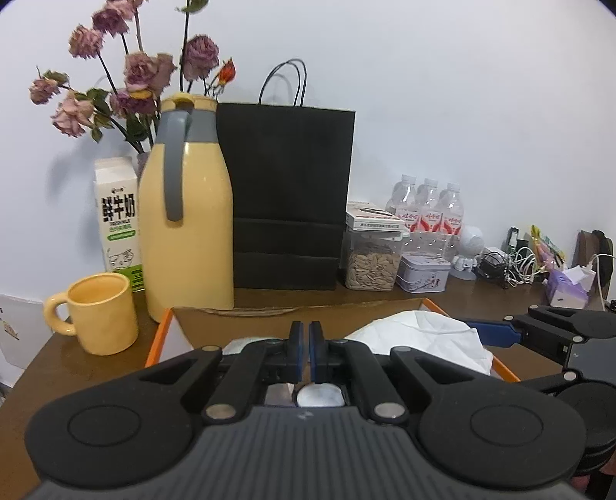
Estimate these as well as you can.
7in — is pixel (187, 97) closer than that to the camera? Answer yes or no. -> No
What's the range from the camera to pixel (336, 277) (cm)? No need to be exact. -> 58cm
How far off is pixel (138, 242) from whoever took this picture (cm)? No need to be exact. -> 43cm
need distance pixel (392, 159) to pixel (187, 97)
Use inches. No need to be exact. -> 18in
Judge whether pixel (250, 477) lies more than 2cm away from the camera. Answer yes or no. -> Yes
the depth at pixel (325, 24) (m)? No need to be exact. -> 0.47m
